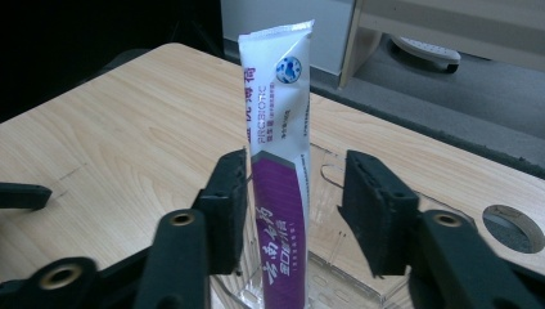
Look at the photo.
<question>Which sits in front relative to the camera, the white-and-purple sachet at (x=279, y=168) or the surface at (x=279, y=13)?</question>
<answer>The white-and-purple sachet at (x=279, y=168), it seems.</answer>
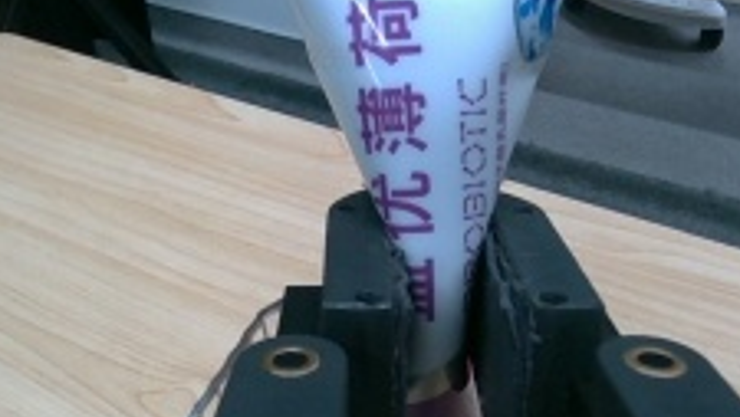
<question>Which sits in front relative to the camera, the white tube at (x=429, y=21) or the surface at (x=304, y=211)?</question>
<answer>The white tube at (x=429, y=21), it seems.</answer>
